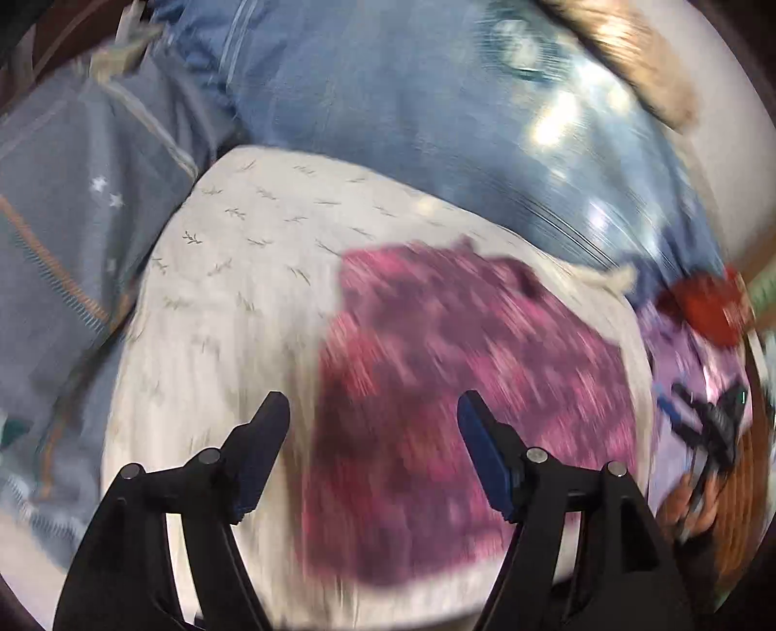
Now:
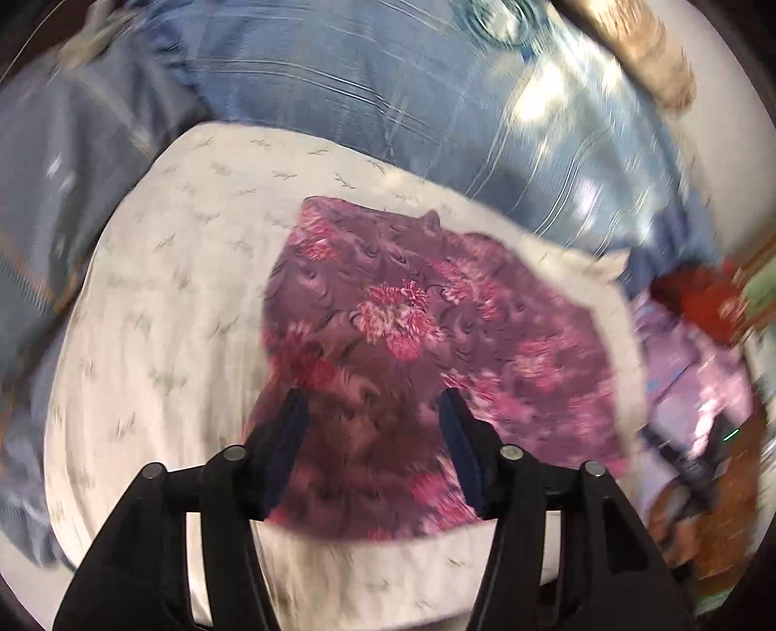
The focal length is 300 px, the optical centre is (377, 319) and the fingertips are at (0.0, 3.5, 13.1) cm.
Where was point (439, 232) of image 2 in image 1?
[471, 259]
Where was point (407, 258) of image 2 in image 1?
[444, 285]
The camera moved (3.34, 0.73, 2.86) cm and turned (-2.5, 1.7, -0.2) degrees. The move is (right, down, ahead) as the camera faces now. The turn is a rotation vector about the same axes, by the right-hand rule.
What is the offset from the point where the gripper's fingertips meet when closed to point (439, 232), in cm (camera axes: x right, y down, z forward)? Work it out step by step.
In image 1: (471, 259)
Lens distortion: too large to triangulate
Estimated depth ≈ 27.6 cm
Right of the camera ≈ 6.0 cm
Down from the camera ≈ -8.3 cm
Offset = (right, down, depth) − fingertips = (6.0, -8.3, 27.6) − (0.0, 3.5, 13.1) = (6.0, -11.8, 14.5) cm
Would the fingertips close on that exact spot? no
